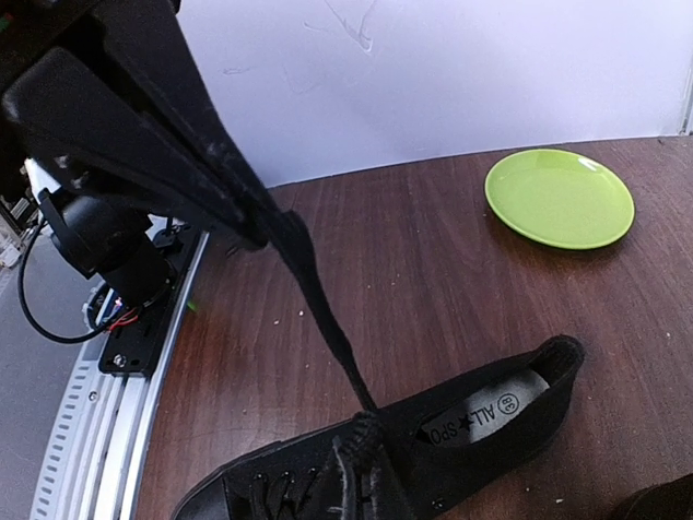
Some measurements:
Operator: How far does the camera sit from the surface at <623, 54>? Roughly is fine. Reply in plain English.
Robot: The camera is 347 millimetres from the surface at <623, 54>.
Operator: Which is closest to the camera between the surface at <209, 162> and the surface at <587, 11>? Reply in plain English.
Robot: I'd say the surface at <209, 162>.
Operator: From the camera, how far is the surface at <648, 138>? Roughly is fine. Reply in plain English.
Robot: Depth: 366 millimetres.
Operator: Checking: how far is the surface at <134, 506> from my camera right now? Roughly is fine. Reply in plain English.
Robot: 206 millimetres from the camera.
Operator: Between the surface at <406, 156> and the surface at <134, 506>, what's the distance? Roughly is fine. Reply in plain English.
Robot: Close to 492 millimetres.
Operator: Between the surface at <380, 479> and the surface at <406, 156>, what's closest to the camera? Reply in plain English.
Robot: Closer: the surface at <380, 479>
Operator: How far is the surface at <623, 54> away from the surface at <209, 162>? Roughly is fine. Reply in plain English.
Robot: They're about 544 millimetres apart.
